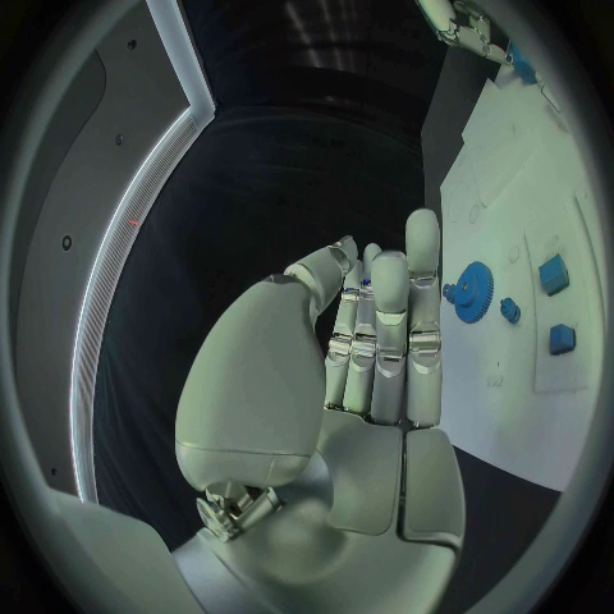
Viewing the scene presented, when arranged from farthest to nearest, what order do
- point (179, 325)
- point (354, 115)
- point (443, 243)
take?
point (354, 115)
point (179, 325)
point (443, 243)

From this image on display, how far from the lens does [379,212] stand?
0.72m

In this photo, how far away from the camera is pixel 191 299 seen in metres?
0.69

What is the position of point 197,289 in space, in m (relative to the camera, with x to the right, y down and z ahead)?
(-0.508, -0.068, 0.694)

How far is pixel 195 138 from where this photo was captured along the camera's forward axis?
93.2 centimetres

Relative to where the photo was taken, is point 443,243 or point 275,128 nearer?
point 443,243

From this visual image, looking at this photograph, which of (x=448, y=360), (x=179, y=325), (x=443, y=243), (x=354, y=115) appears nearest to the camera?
(x=448, y=360)

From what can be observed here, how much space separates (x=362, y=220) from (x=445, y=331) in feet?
1.98

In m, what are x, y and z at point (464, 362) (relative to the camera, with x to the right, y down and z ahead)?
(0.187, 0.053, 0.157)

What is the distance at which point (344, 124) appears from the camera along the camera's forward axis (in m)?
0.84

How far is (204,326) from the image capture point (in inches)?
26.10

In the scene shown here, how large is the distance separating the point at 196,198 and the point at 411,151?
1286 mm

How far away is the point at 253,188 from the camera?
780 millimetres

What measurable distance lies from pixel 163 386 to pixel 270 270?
680mm

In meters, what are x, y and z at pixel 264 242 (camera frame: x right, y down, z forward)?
(-0.198, -0.228, 0.719)

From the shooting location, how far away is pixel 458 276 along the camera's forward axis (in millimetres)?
204

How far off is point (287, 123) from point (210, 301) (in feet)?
3.23

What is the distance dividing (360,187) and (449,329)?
734 mm

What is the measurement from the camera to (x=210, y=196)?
79.1 cm

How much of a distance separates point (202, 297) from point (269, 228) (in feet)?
1.26

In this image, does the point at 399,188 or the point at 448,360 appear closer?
the point at 448,360

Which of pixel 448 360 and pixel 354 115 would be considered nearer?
pixel 448 360

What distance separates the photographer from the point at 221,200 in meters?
0.78
